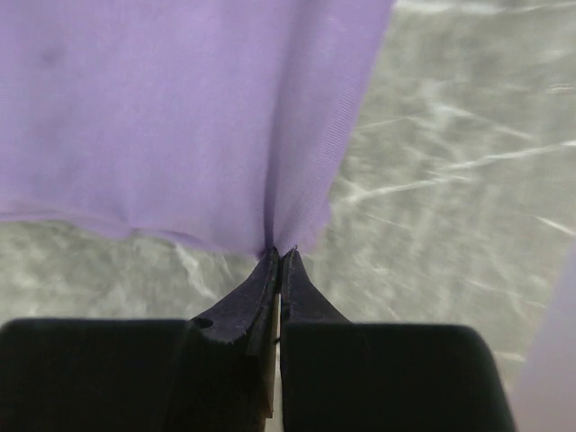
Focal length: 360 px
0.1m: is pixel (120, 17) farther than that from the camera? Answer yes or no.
Yes
